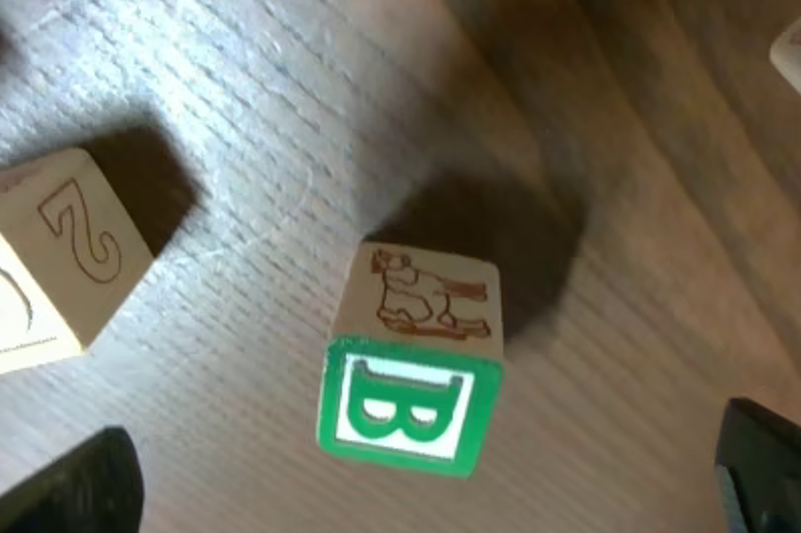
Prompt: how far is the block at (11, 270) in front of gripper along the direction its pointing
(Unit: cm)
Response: Approximately 2.5 centimeters.

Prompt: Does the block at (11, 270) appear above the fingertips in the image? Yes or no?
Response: Yes.

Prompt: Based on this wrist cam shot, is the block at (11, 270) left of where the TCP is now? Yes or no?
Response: Yes.

